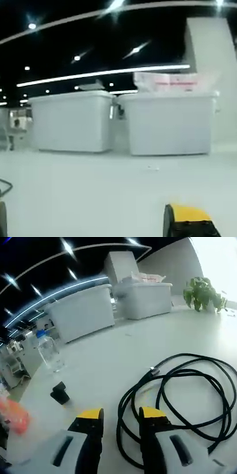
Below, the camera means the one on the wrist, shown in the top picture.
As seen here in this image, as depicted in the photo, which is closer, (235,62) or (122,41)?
(235,62)

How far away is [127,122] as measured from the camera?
73.8 centimetres

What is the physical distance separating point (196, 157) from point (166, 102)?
0.771 ft

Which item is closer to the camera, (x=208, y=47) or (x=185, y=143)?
(x=185, y=143)

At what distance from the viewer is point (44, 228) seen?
6.89 inches

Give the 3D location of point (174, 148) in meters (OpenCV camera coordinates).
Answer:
(0.222, 0.115, 0.706)

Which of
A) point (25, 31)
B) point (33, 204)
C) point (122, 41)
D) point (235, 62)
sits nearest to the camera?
point (33, 204)

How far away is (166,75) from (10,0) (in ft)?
10.182

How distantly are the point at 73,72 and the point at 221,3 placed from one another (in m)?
3.843

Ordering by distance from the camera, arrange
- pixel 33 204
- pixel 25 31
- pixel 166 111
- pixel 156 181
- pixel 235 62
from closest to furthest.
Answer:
pixel 33 204, pixel 156 181, pixel 166 111, pixel 235 62, pixel 25 31

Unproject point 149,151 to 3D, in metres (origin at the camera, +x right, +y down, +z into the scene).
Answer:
(0.123, 0.130, 0.728)

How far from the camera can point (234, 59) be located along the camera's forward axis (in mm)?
2528

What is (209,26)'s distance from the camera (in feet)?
8.633

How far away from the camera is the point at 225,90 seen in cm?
255.5

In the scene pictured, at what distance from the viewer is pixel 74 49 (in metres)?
4.192

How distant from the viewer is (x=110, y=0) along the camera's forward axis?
2.660m

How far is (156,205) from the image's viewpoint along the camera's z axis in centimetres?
25.3

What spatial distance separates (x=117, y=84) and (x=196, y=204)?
498.1 centimetres

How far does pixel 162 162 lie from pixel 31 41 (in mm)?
4238

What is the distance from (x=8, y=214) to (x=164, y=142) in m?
0.612

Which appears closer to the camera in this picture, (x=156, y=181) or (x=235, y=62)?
(x=156, y=181)

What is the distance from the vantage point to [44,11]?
276.1 cm

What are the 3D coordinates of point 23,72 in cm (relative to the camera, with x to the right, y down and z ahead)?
(-261.7, -131.1, 461.0)
